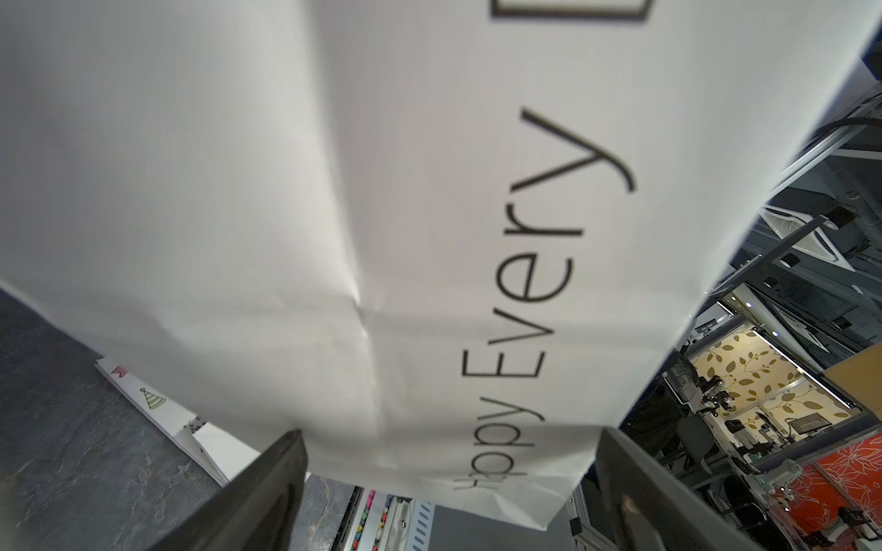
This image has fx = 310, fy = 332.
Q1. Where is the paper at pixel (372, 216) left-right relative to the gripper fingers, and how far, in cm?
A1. left 1.3

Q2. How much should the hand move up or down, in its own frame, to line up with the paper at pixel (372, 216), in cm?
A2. up 7.2

